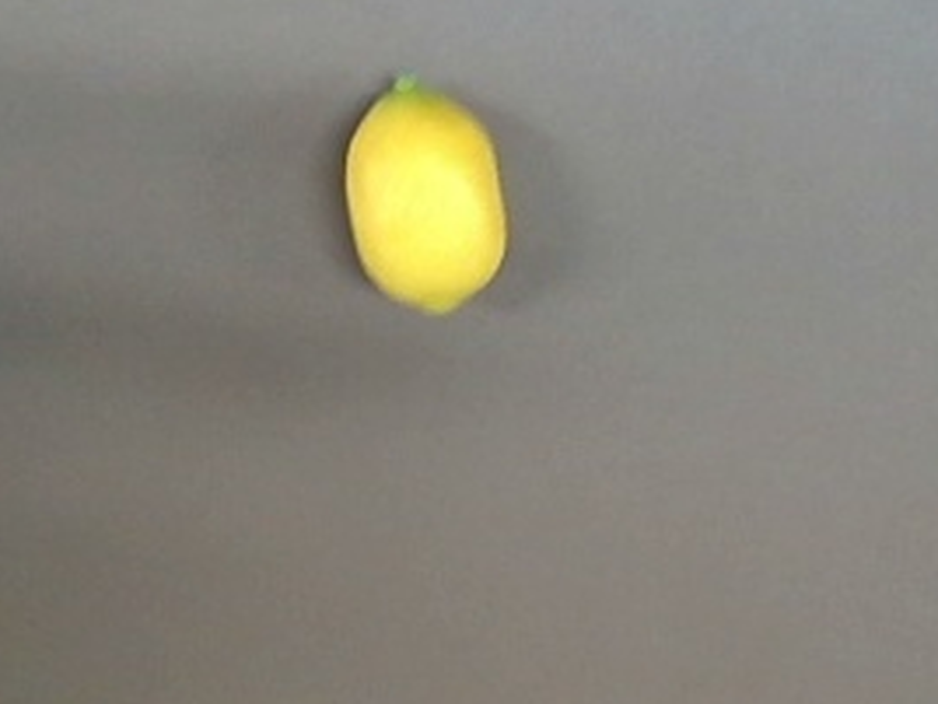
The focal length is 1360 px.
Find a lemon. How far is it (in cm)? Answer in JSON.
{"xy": [425, 204], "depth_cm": 51.0}
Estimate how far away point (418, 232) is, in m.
0.51
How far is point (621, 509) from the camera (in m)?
0.60
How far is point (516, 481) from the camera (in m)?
0.60
